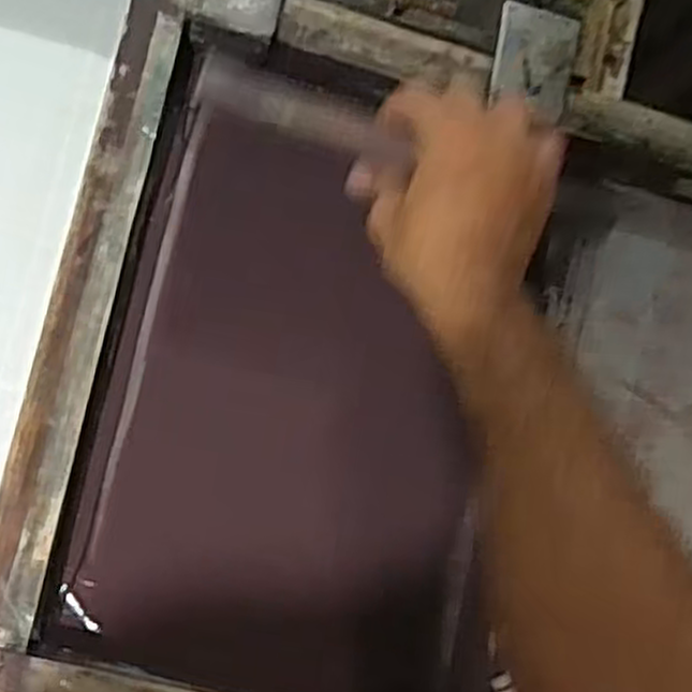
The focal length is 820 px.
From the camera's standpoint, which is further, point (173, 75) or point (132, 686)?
point (173, 75)

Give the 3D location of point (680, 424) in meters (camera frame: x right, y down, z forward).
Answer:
(0.227, 0.057, 0.607)

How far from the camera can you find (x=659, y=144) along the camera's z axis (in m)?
0.603

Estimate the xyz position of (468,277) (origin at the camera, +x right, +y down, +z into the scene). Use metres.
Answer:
(0.056, -0.031, 0.410)

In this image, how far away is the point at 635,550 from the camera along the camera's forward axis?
12.94 inches

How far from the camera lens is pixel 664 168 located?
61.1 cm

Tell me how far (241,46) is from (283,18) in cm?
3.1

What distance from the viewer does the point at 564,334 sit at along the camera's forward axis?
1.971 ft

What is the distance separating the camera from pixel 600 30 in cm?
66.0

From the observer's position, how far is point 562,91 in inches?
22.81

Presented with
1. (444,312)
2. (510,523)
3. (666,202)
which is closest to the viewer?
(510,523)

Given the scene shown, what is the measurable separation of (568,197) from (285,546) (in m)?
0.310

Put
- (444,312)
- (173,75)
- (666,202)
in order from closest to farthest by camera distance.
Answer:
(444,312), (173,75), (666,202)

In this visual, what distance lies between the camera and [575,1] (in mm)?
657

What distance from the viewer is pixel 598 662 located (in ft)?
1.004

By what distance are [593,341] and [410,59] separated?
22.7 centimetres

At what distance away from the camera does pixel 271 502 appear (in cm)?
56.9

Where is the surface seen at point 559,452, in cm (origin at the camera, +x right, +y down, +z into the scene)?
(8.8, 4.6, 36.2)

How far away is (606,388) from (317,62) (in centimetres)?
29.5

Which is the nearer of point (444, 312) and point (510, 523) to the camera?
point (510, 523)

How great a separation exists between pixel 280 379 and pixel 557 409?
9.48 inches

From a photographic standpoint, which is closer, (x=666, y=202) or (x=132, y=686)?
(x=132, y=686)

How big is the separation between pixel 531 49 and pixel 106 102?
0.276 metres
